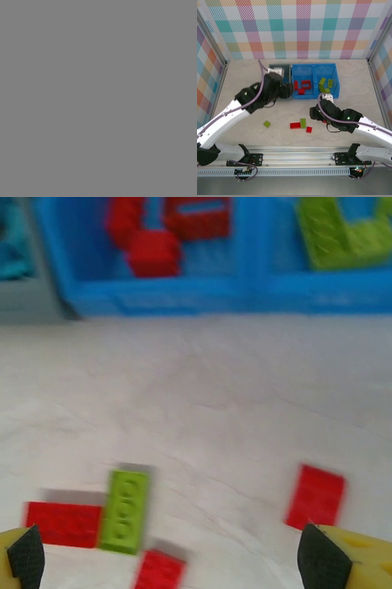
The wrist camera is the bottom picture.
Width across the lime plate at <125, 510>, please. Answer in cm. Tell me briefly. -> Just about 3.5 cm.
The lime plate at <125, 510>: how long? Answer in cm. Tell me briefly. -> 6.5 cm or so.
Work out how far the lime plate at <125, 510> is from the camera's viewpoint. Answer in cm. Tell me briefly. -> Looks like 27.9 cm.
